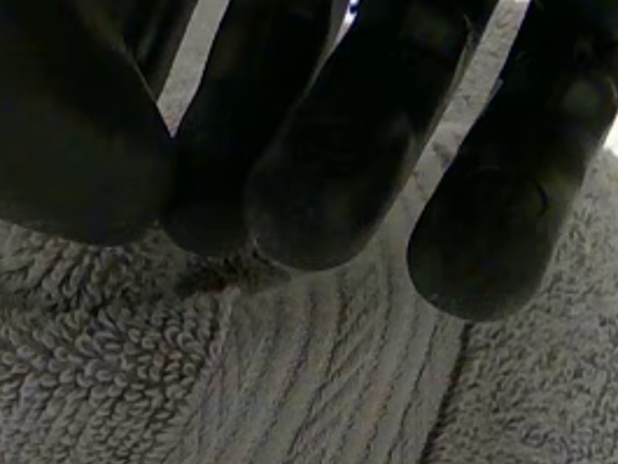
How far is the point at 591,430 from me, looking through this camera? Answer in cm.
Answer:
16.2 cm
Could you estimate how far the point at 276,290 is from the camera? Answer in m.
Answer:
0.150 m
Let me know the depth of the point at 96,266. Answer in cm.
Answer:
14.8 cm
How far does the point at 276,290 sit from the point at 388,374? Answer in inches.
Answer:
0.9 in
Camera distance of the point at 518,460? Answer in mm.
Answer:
159 mm
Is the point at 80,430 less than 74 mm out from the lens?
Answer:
no
